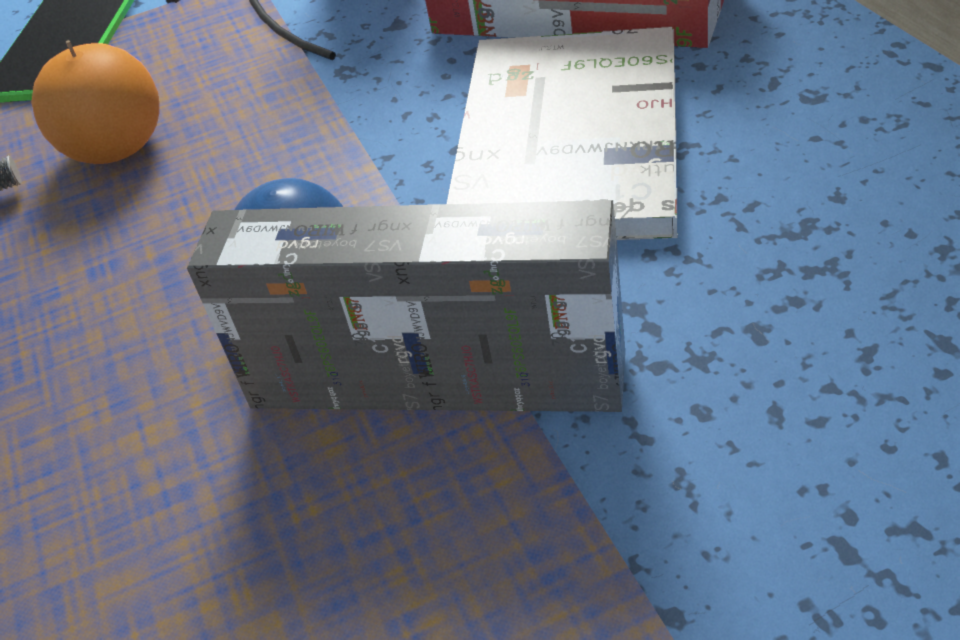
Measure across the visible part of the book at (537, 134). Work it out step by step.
Actual span ≈ 12.5 cm
Endpoints: (460, 136), (675, 133)
Span in pixels = √((675 − 460)² + (136 − 133)²) = 215 px
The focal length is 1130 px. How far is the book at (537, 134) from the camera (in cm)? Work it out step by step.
Depth = focal length × actual span / span in pixels = 1130 × 12.5 / 215 = 65.7 cm
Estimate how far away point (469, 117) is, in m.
0.679
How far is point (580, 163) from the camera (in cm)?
63.2
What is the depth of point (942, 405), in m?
0.500
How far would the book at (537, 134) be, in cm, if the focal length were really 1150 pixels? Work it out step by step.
Depth = focal length × actual span / span in pixels = 1150 × 12.5 / 215 = 66.9 cm
